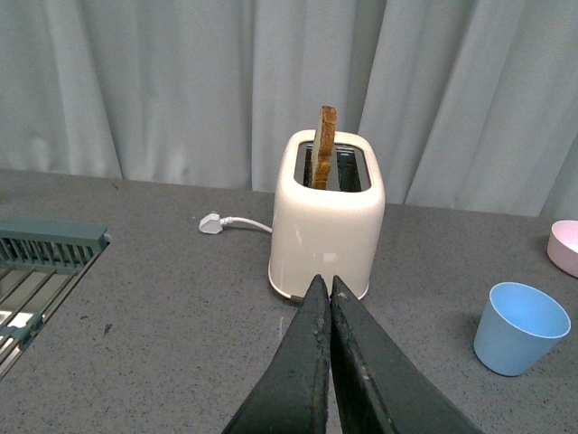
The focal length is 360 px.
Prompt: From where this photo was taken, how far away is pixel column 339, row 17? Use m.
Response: roughly 0.544 m

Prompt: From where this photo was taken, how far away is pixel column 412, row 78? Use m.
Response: roughly 0.585 m

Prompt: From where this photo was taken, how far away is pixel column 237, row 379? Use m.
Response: roughly 0.380 m

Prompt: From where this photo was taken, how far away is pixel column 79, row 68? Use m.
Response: roughly 0.614 m

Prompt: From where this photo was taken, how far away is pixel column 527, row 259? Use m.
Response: roughly 0.591 m

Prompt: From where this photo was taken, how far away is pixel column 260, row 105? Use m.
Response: roughly 0.635 m

